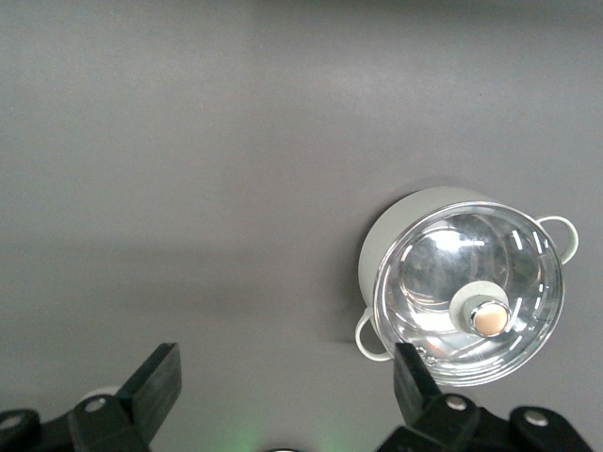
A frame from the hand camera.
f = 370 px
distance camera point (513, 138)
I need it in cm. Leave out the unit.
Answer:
54
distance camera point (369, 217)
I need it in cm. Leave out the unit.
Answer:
56
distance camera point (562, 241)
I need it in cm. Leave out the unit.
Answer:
57
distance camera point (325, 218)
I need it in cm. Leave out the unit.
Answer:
56
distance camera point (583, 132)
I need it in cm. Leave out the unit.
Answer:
54
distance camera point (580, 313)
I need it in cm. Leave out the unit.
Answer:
60
